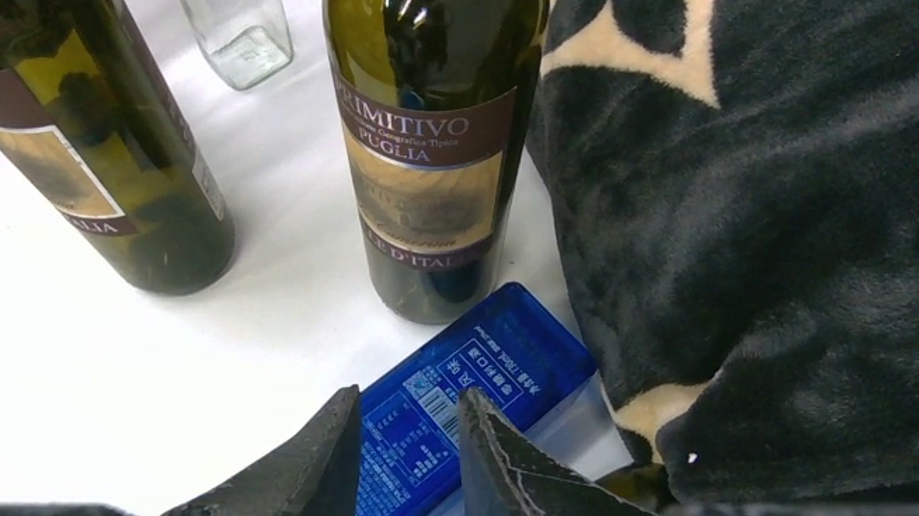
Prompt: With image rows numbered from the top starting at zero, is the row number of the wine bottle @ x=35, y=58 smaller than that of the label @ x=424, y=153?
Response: Yes

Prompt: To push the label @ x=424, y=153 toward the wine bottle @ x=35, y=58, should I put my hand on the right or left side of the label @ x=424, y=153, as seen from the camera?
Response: Right

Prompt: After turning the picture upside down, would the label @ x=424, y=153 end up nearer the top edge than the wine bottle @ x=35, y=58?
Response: Yes

